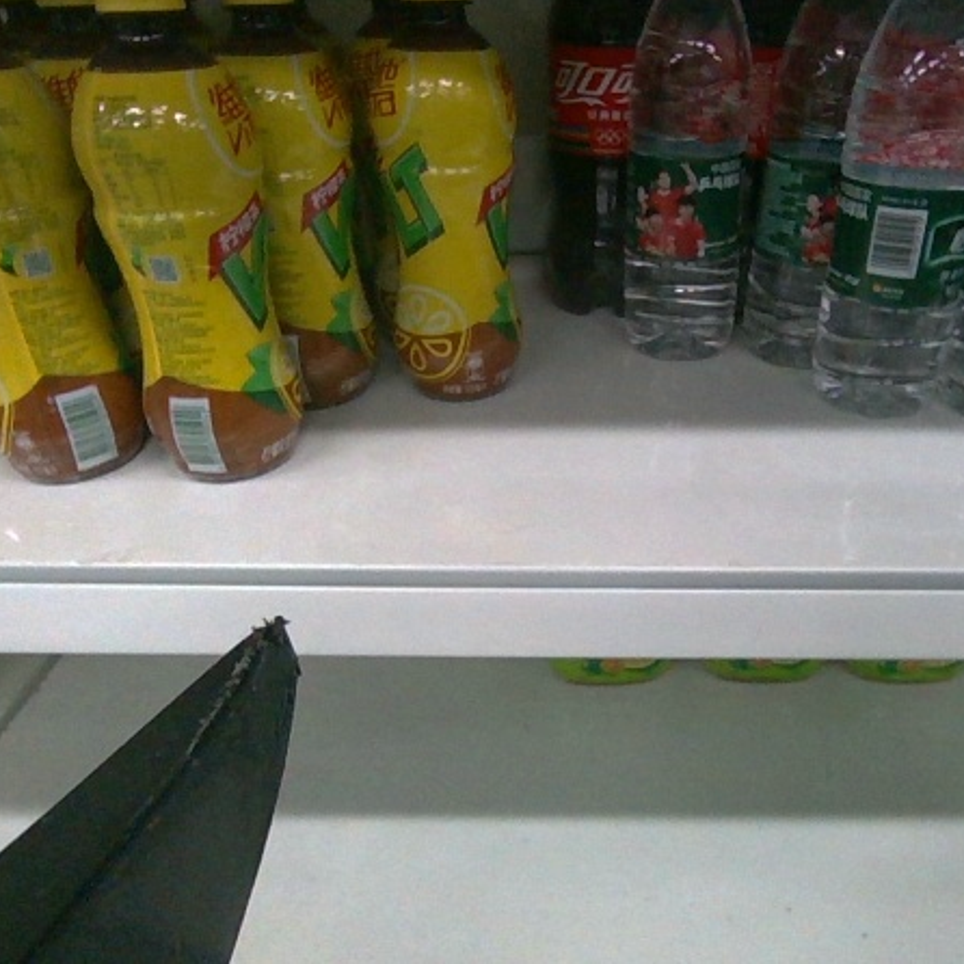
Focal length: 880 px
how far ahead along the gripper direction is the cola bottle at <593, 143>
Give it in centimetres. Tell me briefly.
The gripper's remaining advance to be level with the cola bottle at <593, 143> is 44.1 centimeters.

